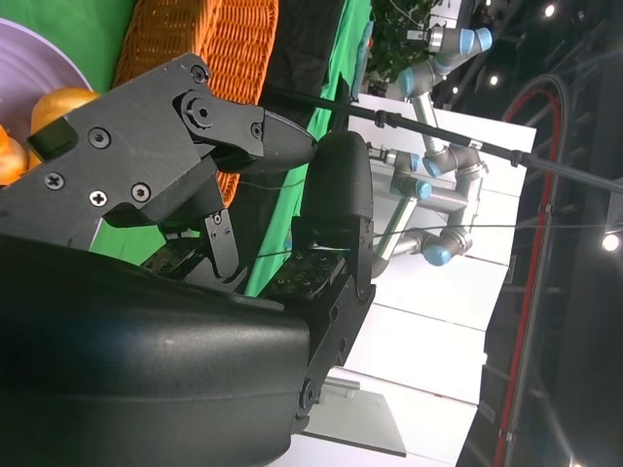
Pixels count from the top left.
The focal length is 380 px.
(1) How much more depth does the surface at (482, 98) have than the surface at (534, 430) (metres)?
Solution: 1.99 metres.
(2) How far away does the surface at (363, 420) sit from the point where this was shot (metres)?
Solution: 1.20 metres.
(3) Checking: how far is the surface at (568, 15) from my camera right now (metres)?
Solution: 4.32 metres.
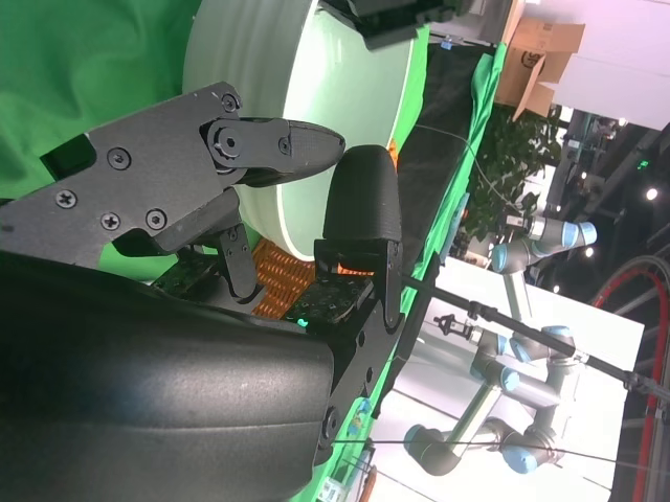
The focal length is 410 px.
(4) How far away does the surface at (341, 473) sit from the point where this was shot (metres)?
Solution: 0.98 metres.
(5) Checking: how far is the surface at (161, 265) from my camera right now (metres)?
Solution: 0.27 metres.
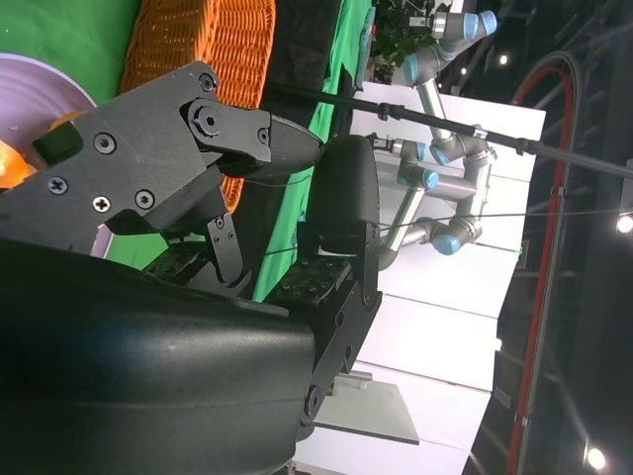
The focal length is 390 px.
(6) How far away does the surface at (601, 372) sit from the point where this was shot (metres)?
Solution: 2.82 metres.
(7) Checking: how far is the surface at (17, 132) from my camera right now (metres)?
Solution: 0.26 metres.
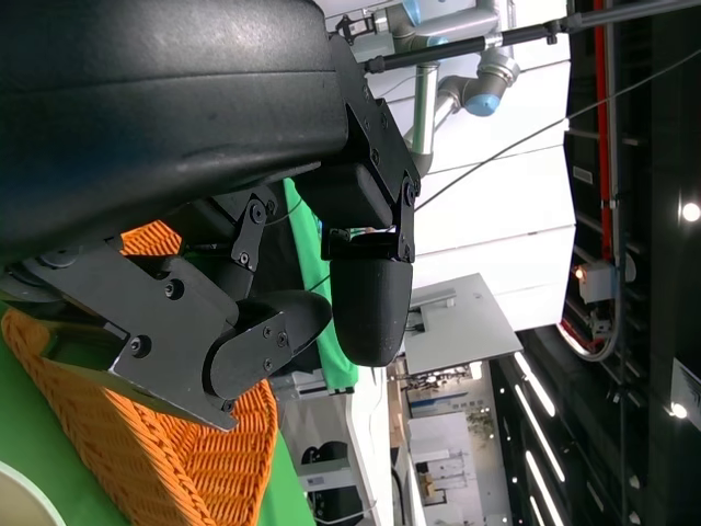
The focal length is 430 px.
(8) How far away does the surface at (516, 435) sit from the point where this was shot (metres)?
Solution: 4.85 metres.
(9) Checking: how far is the surface at (385, 459) from my camera right now (metres)?
Solution: 1.46 metres.
